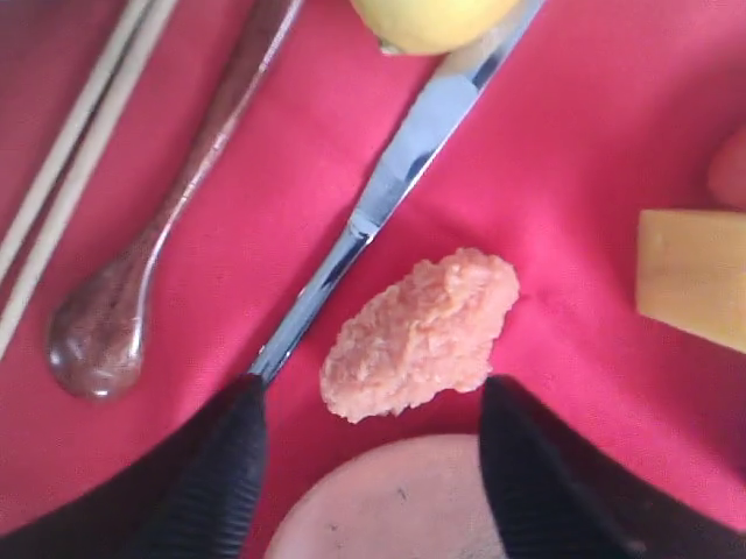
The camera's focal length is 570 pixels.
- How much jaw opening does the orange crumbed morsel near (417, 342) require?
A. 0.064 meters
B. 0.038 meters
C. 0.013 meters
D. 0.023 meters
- B. 0.038 meters
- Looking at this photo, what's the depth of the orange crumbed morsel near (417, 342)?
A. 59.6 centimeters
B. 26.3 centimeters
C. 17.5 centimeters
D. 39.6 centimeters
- C. 17.5 centimeters
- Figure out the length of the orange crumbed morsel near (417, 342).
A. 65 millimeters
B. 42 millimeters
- A. 65 millimeters
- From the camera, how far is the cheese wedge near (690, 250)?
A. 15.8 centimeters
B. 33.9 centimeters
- A. 15.8 centimeters
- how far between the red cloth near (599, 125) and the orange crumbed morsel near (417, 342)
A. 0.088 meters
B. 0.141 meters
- A. 0.088 meters
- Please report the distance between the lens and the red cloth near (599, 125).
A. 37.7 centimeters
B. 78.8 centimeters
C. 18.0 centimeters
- C. 18.0 centimeters
